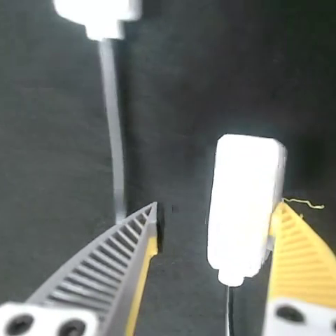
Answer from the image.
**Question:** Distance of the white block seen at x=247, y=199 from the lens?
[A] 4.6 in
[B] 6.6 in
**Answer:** A

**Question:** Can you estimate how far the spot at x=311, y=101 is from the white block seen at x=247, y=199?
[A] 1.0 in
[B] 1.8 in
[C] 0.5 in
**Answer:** B

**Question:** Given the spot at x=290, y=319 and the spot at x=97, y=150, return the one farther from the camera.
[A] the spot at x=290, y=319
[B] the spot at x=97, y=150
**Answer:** B

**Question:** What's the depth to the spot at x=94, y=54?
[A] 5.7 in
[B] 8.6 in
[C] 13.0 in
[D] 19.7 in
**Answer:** A

